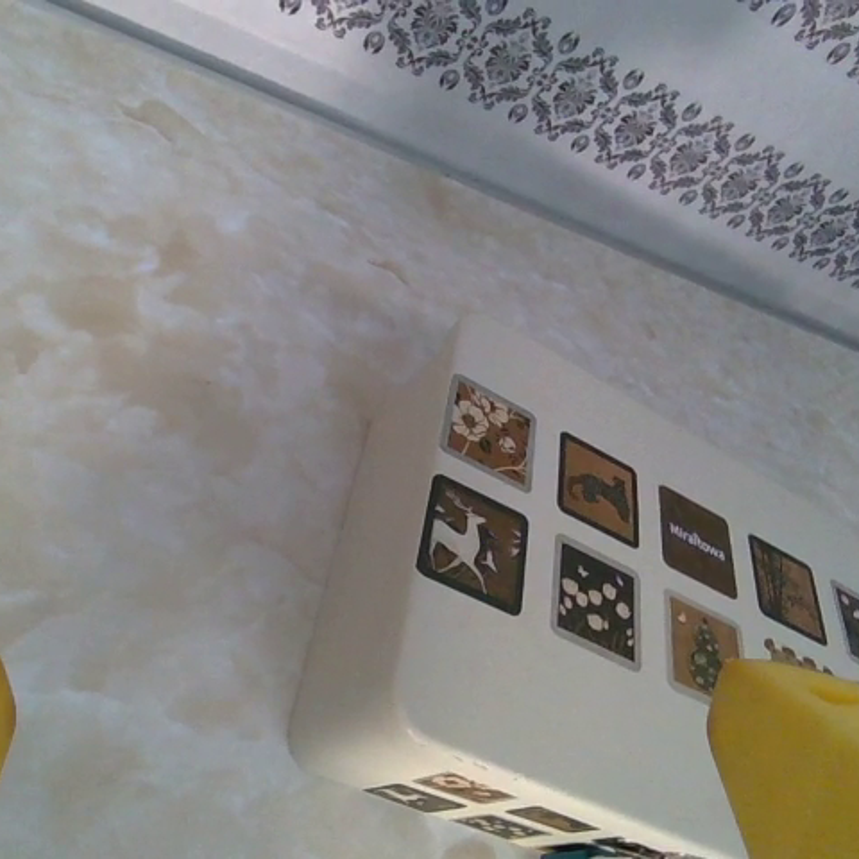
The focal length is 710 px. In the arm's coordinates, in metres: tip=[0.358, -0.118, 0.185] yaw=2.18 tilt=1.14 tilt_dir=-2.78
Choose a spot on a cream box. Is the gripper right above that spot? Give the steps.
Cream box: at (544, 645)
Where the gripper would land: (95, 829)
Error right in the picture ≈ 0.112 m
Error up in the picture ≈ 0.050 m
Picture right, in the arm's axes = (cos(yaw), sin(yaw)) = (cos(2.18), sin(2.18)) = (-0.572, 0.820)
Picture up, in the arm's axes = (-sin(yaw), cos(yaw)) = (-0.820, -0.572)
Move = error right · picture right + error up · picture up = 0.112 · (-0.572, 0.820) + 0.050 · (-0.820, -0.572) = (-0.105, 0.063) m
New position = tip + move = (0.358, -0.118) + (-0.105, 0.063) = (0.253, -0.055) m
Length of the move = √((-0.105)² + 0.063²) = 0.122 m
Lined up (within 0.02 m)? 0.122 ≥ 0.02, so no
